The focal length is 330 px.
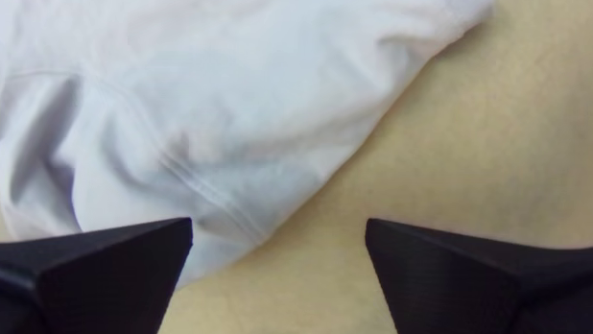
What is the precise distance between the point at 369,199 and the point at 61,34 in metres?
0.201

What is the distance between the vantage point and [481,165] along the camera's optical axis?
0.144 meters

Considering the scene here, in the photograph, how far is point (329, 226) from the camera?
155 mm

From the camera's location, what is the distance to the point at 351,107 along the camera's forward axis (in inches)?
4.98

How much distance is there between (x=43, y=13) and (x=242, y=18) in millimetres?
143

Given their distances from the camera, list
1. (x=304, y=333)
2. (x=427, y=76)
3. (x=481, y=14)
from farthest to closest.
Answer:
(x=304, y=333) → (x=427, y=76) → (x=481, y=14)

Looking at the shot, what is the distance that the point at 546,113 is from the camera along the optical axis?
0.445 ft

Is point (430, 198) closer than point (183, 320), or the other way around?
point (430, 198)

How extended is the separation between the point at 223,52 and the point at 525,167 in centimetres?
16.3

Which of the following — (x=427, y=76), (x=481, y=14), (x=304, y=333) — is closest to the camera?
(x=481, y=14)

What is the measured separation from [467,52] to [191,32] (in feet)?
0.442

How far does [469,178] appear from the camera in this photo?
145mm

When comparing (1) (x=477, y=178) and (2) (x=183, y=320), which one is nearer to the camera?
(1) (x=477, y=178)

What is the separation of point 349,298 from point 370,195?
0.056m

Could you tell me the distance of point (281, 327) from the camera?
0.167 metres

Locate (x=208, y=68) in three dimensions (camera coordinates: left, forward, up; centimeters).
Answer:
(4.1, 14.5, 4.6)

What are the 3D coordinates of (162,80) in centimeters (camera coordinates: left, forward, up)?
(6.5, 14.6, 4.1)

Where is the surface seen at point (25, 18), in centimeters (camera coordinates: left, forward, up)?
(18.7, 15.2, 9.9)

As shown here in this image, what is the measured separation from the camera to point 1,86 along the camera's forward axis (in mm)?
161

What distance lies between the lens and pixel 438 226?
15.0cm

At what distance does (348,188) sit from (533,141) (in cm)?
10.2

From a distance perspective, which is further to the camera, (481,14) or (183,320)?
(183,320)

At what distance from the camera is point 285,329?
167 millimetres
